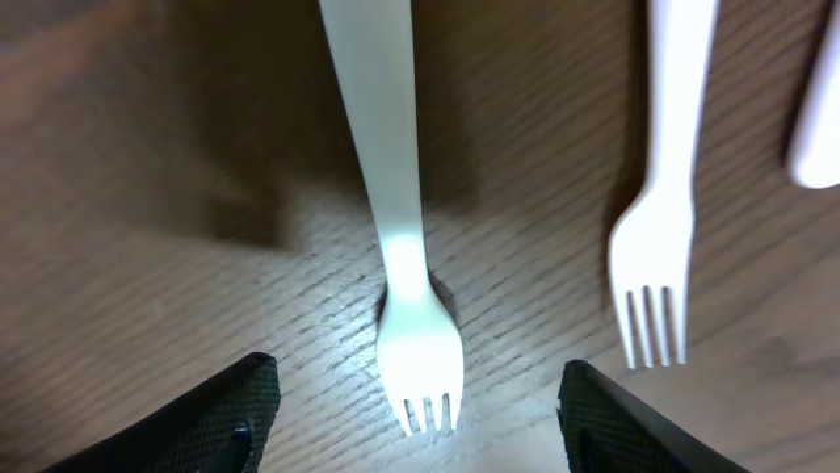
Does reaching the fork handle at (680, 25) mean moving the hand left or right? right
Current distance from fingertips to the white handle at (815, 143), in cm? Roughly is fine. about 14 centimeters
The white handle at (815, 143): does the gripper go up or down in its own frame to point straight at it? up
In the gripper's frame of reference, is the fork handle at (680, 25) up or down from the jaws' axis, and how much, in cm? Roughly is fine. up 7 centimeters
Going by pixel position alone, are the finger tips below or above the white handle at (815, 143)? below
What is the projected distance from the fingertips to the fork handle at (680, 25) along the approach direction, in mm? about 50 millimeters
